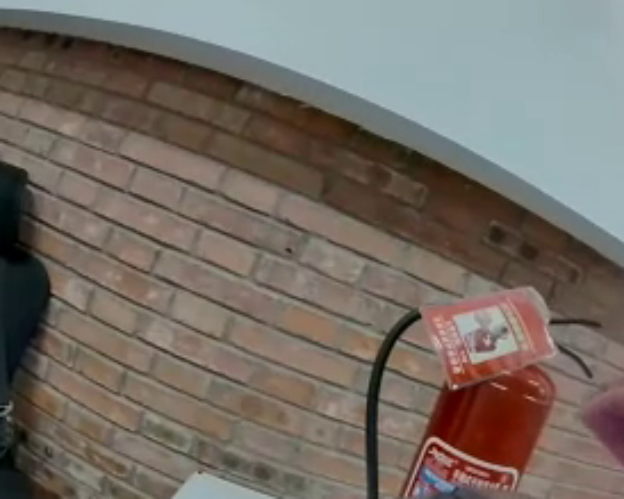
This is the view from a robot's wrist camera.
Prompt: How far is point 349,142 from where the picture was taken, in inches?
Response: 26.1 inches

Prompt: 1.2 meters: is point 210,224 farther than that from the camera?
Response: Nope

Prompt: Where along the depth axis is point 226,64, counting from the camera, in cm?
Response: 62.4 centimeters

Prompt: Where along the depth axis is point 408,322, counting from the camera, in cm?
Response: 38.0 centimeters

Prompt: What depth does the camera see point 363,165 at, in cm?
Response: 65.3 centimeters

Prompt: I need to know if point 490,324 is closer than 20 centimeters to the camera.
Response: Nope

